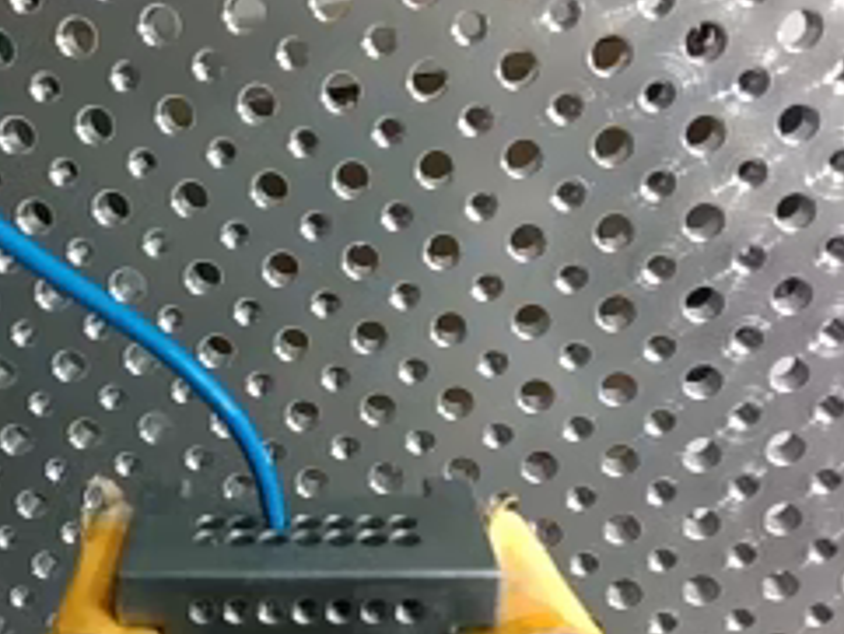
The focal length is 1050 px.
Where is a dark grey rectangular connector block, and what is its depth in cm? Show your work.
Pixel: (358, 586)
Edges: (120, 574), (495, 569)
Apparent size = √((495 − 120)² + (574 − 569)²) = 375 px
Physical size ≈ 3.9 cm
Distance from the camera = focal length × physical size / apparent size = 1050 × 3.9 / 375 = 10.9 cm
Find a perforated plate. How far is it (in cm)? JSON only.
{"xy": [565, 218], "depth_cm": 25.1}
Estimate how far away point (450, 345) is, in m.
0.267
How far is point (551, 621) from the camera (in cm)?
11.3
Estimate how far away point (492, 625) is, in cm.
11.1
